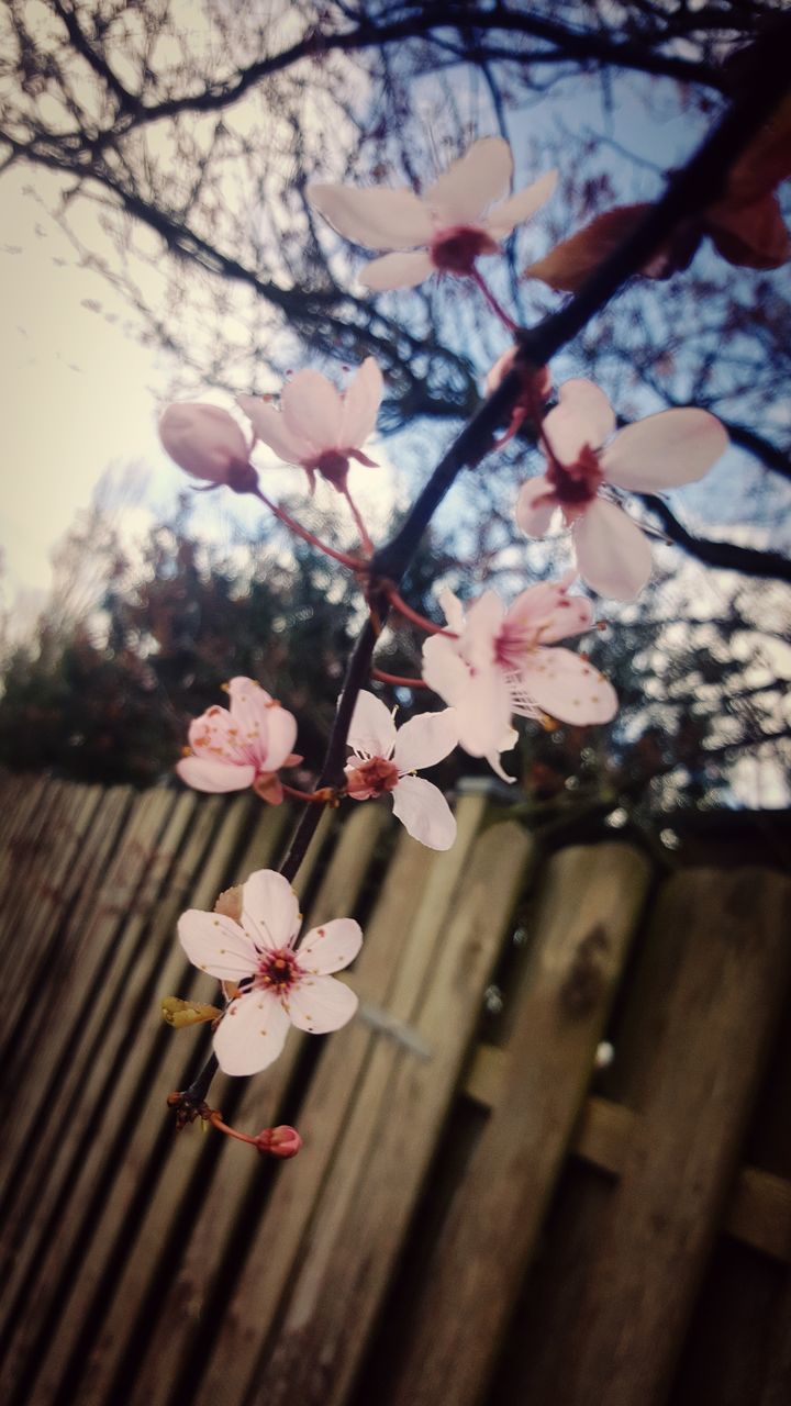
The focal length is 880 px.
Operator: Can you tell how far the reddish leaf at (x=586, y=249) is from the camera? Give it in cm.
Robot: About 9 cm.
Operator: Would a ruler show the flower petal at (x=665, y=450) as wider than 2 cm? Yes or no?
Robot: No.
